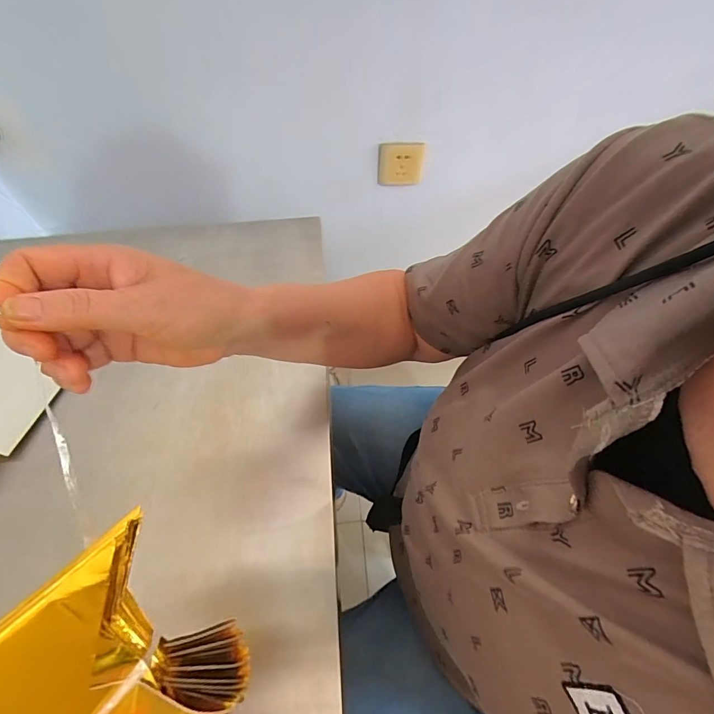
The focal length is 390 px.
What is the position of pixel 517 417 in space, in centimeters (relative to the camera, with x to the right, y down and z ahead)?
(9.7, 3.6, 23.3)

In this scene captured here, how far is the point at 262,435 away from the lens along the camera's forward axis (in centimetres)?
44.2

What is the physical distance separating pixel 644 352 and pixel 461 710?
0.42 metres

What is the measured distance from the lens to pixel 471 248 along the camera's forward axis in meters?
0.30

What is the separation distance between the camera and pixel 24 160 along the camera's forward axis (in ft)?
2.36

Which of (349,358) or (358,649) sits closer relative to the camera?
(349,358)

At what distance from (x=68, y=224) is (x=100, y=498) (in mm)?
734

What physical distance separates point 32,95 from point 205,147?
0.816 feet

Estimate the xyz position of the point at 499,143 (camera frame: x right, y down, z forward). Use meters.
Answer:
(0.312, -0.463, 0.834)

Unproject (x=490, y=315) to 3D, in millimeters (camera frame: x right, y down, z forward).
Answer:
(101, -32, 292)

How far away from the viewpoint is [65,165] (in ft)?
2.44

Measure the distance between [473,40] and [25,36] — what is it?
2.075 feet

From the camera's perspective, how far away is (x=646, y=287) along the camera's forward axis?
0.578 feet

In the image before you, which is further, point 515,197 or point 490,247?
point 515,197

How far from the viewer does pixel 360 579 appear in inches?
39.29

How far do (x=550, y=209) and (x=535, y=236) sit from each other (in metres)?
0.02

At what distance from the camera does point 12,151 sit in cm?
70.0

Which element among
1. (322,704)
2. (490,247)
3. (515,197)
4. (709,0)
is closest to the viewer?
(490,247)

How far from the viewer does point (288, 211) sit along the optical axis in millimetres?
959

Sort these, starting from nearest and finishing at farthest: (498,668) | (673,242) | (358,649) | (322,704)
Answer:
(673,242) < (498,668) < (322,704) < (358,649)

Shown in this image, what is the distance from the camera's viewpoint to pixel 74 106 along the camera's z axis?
0.64 m

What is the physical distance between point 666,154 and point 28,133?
0.90m

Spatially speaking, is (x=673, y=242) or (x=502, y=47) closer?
(x=673, y=242)
